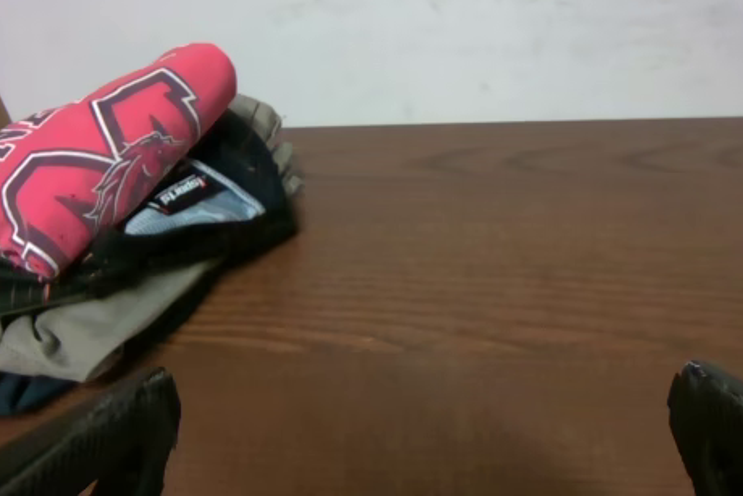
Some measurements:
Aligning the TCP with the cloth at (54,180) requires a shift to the left.
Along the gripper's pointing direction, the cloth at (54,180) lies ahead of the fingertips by 19cm.
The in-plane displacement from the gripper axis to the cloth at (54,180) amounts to 20cm left and 4cm down.
